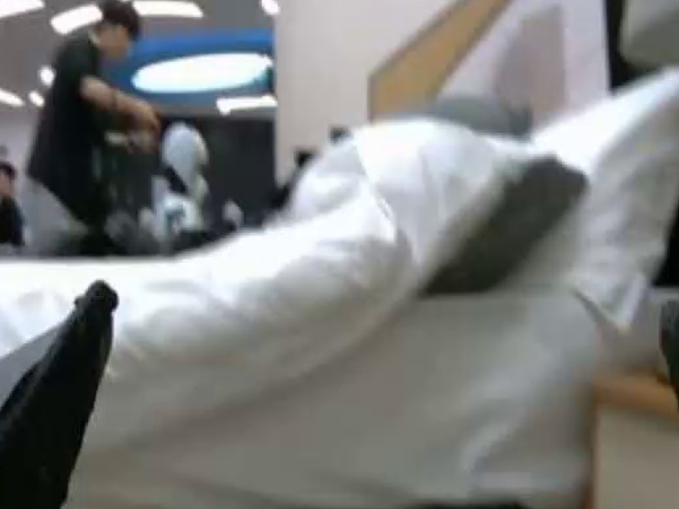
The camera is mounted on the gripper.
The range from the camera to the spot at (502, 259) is 103.2 centimeters.
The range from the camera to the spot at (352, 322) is 79.8 centimeters.
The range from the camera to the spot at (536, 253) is 104.4 centimeters.
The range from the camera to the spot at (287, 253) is 80.4 centimeters.
